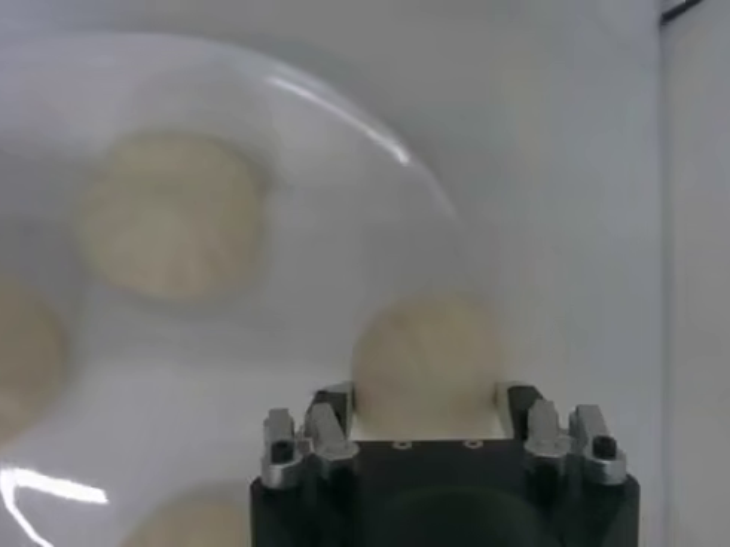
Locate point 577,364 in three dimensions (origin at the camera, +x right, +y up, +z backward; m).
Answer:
(0.138, -0.059, -0.306)

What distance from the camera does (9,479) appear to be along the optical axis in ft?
0.718

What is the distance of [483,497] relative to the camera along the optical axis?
0.440 feet

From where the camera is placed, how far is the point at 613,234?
0.321 metres

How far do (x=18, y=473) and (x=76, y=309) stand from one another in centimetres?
7.3

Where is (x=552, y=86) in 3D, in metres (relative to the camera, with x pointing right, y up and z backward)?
(0.124, 0.123, -0.315)

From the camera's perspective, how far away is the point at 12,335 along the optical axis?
0.212 metres

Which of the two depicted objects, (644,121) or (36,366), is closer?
(36,366)

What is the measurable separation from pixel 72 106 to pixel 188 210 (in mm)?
66

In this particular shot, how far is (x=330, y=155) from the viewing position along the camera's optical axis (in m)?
0.265

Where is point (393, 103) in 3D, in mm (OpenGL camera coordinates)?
(17, 97, -280)

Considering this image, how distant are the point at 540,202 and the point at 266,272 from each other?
0.576 ft

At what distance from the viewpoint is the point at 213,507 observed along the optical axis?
238mm

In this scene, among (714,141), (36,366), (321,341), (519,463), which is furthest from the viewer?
(714,141)

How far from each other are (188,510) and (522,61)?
319 millimetres

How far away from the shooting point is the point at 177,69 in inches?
9.60

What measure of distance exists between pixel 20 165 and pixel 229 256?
95 mm

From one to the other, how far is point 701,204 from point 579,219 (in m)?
0.093

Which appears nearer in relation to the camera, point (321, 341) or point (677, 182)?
point (321, 341)

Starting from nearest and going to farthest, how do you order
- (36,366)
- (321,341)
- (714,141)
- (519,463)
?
1. (519,463)
2. (36,366)
3. (321,341)
4. (714,141)

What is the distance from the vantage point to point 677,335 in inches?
12.93

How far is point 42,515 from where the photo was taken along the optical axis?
22.1cm
